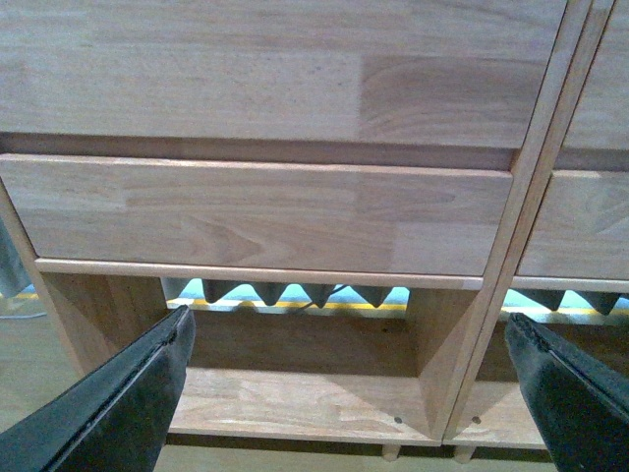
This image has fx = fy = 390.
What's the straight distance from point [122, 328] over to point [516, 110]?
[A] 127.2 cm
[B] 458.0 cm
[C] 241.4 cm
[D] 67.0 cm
D
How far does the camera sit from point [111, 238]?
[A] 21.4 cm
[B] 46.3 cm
B
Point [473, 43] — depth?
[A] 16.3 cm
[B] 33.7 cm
B
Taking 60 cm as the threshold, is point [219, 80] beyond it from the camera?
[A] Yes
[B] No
B
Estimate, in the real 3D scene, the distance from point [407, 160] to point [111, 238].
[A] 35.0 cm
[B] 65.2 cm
A
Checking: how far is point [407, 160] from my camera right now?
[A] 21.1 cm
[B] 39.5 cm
B
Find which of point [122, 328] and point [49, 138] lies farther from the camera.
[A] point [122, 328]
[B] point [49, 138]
A
